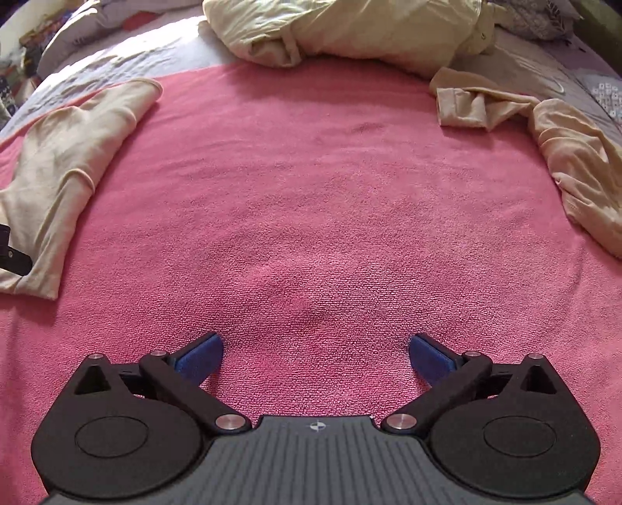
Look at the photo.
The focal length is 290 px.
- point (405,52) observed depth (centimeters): 26.5
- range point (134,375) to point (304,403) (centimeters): 8.1
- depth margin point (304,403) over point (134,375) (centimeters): 5.5
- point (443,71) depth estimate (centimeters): 26.1
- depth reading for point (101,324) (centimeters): 14.1
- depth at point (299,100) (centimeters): 25.5
